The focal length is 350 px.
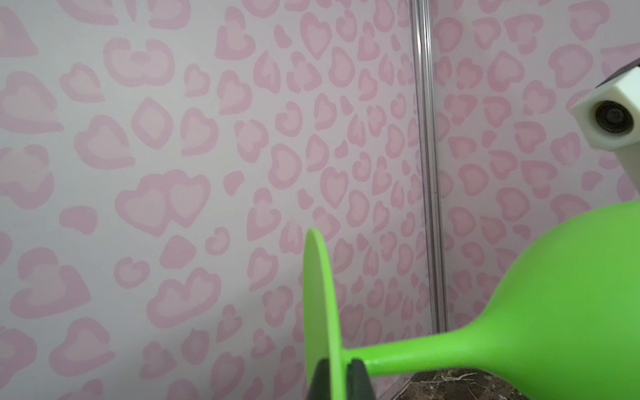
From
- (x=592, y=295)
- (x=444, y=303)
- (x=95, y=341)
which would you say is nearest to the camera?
(x=592, y=295)

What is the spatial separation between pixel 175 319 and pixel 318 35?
0.496 meters

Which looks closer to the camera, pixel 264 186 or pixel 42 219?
pixel 42 219

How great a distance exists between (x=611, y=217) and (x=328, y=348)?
0.106 metres

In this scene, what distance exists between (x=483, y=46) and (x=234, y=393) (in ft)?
2.544

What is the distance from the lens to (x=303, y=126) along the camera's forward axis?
2.065 feet

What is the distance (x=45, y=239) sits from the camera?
1.345 ft

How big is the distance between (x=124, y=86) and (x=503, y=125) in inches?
27.48

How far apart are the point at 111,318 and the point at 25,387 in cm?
9.4

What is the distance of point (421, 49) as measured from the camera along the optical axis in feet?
2.602

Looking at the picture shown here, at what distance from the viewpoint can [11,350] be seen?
1.307 ft

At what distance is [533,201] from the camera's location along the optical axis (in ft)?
2.366

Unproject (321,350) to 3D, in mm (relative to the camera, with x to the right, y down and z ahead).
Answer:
(1, 40, 104)

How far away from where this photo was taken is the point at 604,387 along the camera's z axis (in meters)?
0.096

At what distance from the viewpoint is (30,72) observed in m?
0.388

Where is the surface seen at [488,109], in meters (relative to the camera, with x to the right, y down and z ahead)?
(0.370, -0.187, 0.744)

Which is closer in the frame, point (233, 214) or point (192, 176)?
point (192, 176)

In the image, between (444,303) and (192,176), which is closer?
(192,176)

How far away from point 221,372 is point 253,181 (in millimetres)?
274

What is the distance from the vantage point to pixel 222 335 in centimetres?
55.4

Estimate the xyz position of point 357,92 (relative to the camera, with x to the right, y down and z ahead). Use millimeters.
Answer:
(78, -208, 707)

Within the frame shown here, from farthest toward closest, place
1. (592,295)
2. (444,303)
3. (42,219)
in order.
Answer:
1. (444,303)
2. (42,219)
3. (592,295)

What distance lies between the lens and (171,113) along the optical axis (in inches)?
19.12
